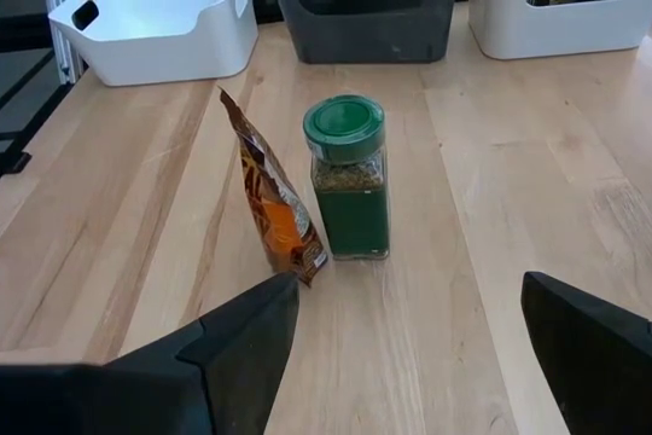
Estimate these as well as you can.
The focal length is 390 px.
Gripper yanks the orange-brown taco packet @ (292, 245) sideways, camera view: which way does it go, right or left?
right
In top-left-origin pixel coordinates, would checking whether the y of the green-lidded jar exceeds the y of the orange-brown taco packet @ (292, 245) return true?
no
